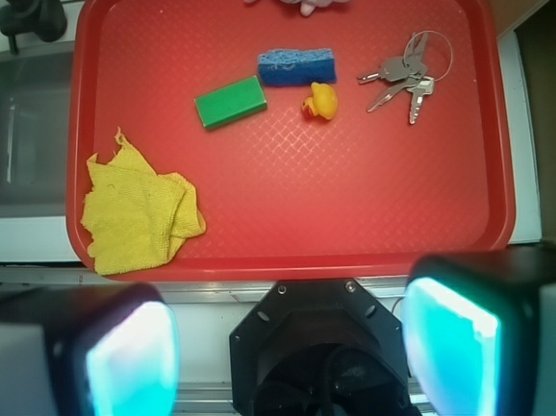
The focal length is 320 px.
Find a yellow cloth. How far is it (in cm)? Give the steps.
Position in the image: (136, 207)
Edges: (87, 253), (167, 174)
Apparent size = √((167 - 87)² + (253 - 174)²) = 112 px
Actual size ≈ 9.9 cm
Distance from the camera = focal length × actual size / apparent size = 320 × 9.9 / 112 = 28.3 cm
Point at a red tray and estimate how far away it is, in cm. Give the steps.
Position in the image: (385, 215)
Edges: (70, 124), (506, 118)
Apparent size = √((506 - 70)² + (124 - 118)²) = 436 px
Actual size ≈ 40.3 cm
Distance from the camera = focal length × actual size / apparent size = 320 × 40.3 / 436 = 29.6 cm
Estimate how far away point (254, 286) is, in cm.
28.0
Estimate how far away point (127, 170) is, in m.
0.281
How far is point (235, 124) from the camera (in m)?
0.291
